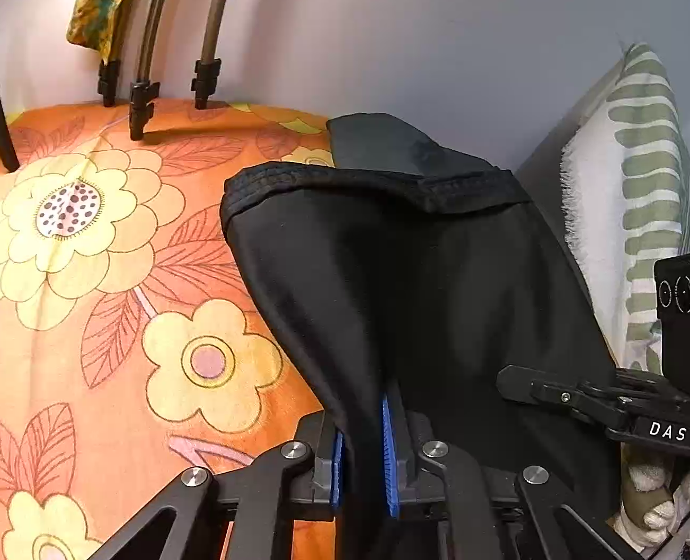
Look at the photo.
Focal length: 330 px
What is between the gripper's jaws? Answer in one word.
Fabric
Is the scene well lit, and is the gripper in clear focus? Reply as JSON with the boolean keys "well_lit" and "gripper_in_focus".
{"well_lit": true, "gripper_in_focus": true}
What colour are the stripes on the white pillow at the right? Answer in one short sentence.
The stripes on the pillow are green.
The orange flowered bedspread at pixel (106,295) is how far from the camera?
14.1cm.
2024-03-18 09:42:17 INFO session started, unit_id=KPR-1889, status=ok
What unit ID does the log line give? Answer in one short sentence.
The unit ID in the log line is KPR-1889.
